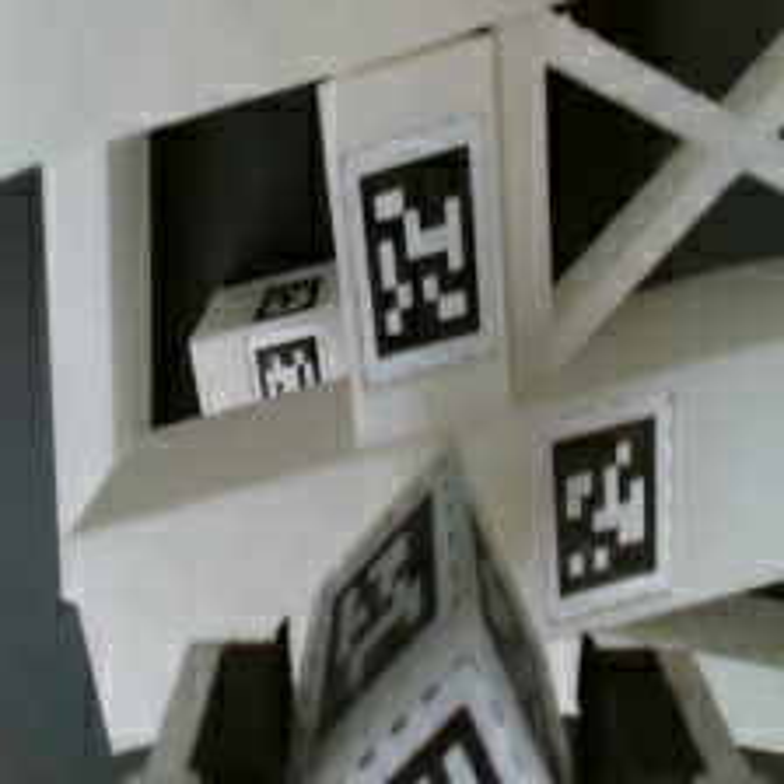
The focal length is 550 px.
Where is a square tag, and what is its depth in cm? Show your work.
Location: (418, 204)
Opposite edges: (356, 256), (489, 244)
Size in the image = sqrt((489 - 356)^2 + (256 - 244)^2) = 134 px
Physical size: about 2.4 cm
Distance = focal length * physical size / size in the image = 550 * 2.4 / 134 = 9.9 cm
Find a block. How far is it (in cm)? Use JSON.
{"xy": [267, 337], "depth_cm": 16.9}
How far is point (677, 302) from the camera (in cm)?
12.1
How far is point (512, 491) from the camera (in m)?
0.107
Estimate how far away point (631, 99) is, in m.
0.103
